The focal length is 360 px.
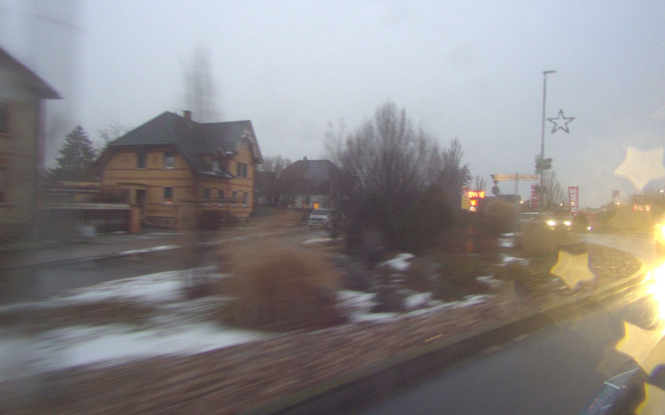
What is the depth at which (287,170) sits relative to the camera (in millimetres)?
45676

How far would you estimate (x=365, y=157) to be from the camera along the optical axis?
692 inches

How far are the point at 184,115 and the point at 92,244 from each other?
39.8ft

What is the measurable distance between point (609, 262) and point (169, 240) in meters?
10.5

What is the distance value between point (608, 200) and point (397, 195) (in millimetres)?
57720

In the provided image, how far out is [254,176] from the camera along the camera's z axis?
143 ft

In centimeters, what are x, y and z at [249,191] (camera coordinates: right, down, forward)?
(-858, -163, 3668)

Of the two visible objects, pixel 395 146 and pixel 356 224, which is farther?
pixel 395 146

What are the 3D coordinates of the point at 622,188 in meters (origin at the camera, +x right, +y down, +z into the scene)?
(46.02, -2.88, 57.37)

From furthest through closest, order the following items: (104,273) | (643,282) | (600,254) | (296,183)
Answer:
(296,183) > (600,254) > (104,273) > (643,282)

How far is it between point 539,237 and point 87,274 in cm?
1398

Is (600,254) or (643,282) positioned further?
(600,254)

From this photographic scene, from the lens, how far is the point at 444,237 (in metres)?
9.64

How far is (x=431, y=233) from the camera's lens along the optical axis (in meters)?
11.4

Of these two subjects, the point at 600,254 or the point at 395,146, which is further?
the point at 395,146

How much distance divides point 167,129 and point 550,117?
1924 cm

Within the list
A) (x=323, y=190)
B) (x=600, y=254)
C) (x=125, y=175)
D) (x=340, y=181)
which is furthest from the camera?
(x=125, y=175)

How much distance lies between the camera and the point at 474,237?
30.9 feet

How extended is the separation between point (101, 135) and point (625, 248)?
1842 inches

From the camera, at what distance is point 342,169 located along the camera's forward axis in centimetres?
1743

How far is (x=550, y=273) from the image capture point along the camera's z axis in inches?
288

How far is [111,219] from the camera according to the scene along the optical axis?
23.1 meters

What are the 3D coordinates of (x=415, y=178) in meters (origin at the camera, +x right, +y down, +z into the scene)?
(3.97, -1.35, 17.12)
